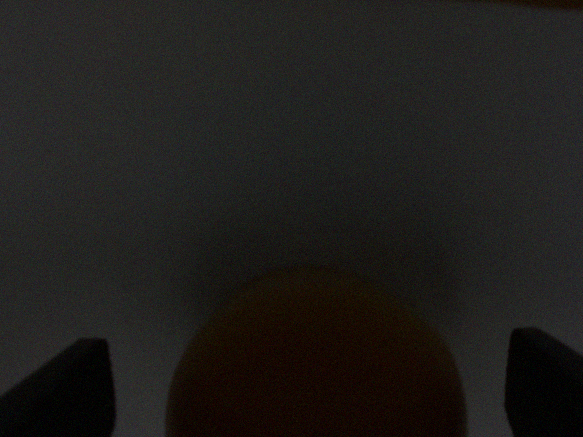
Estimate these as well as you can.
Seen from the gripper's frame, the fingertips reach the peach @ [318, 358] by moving 0.1cm to the right, 0.8cm up and 1.0cm back.
